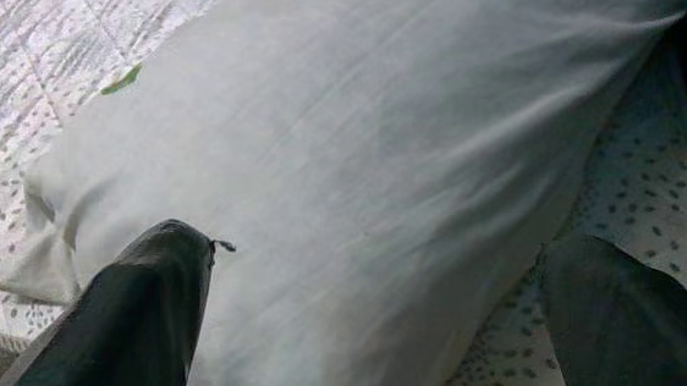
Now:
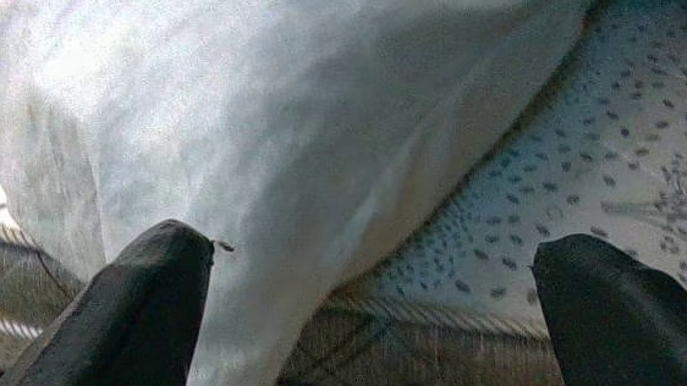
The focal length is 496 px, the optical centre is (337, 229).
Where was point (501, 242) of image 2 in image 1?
[517, 376]
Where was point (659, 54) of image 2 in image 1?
[651, 172]
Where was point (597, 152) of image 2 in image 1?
hidden
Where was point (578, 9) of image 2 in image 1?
[580, 167]
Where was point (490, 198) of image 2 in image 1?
[507, 330]
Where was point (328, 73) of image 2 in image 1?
[389, 331]
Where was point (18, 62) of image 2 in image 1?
hidden
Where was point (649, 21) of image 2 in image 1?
[644, 132]
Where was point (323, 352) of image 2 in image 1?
out of view
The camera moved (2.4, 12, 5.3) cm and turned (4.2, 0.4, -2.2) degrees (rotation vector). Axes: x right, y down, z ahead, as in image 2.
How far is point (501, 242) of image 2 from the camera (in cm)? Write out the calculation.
In image 1: (517, 376)
Lens distortion: small
With the camera's turn undone = (517, 376) rotated by (-4.2, -0.4, 2.2) degrees = (511, 423)
Disparity in y = 423 − 242 = 181 px
Pixels from centre = 423 − 229 = 194 px
Depth = (focal length × move down − pixels from centre × move ahead) ÷ disparity = (496 × 12 − 194 × 5.3) ÷ 181 = (5952 − 1028.2) ÷ 181 = 4923.8 ÷ 181 = 27.2 cm
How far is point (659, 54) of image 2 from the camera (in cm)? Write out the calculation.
In image 1: (651, 172)
Lens distortion: small
With the camera's turn undone = (651, 172) rotated by (-4.2, -0.4, 2.2) degrees = (646, 221)
Disparity in y = 221 − 54 = 167 px
Pixels from centre = 221 − 229 = -8 px
Depth = (focal length × move down − pixels from centre × move ahead) ÷ disparity = (496 × 12 − (-8) × 5.3) ÷ 167 = (5952 − (-42.4)) ÷ 167 = 5994.4 ÷ 167 = 35.9 cm
